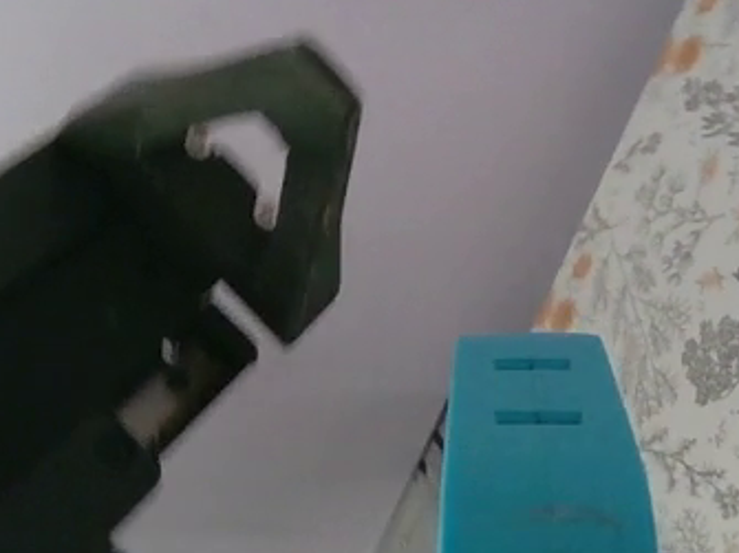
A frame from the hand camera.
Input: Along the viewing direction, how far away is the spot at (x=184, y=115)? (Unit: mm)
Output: 179
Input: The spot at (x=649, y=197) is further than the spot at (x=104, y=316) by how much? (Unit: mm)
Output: 422
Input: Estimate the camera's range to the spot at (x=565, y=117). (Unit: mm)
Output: 732
